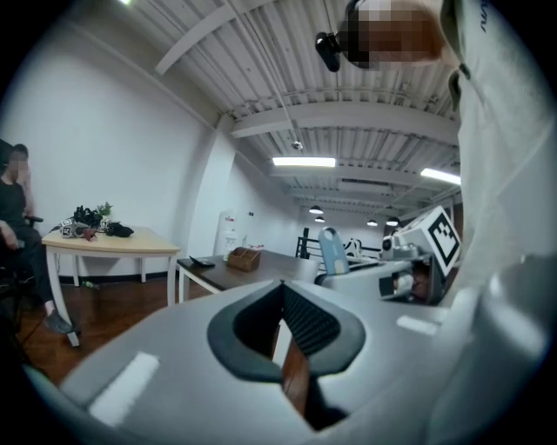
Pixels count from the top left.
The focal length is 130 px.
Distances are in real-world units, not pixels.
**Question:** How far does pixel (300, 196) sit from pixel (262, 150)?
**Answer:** roughly 8.3 feet

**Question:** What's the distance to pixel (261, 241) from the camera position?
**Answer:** roughly 13.7 feet

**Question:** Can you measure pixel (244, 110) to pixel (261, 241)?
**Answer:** roughly 11.4 feet

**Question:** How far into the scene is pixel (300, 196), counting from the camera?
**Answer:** roughly 16.8 feet

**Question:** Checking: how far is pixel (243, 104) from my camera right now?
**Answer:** roughly 5.7 feet

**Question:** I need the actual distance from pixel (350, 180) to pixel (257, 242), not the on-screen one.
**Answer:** roughly 10.9 feet

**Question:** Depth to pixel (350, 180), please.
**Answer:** roughly 11.2 feet

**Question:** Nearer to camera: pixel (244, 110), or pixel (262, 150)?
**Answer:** pixel (244, 110)

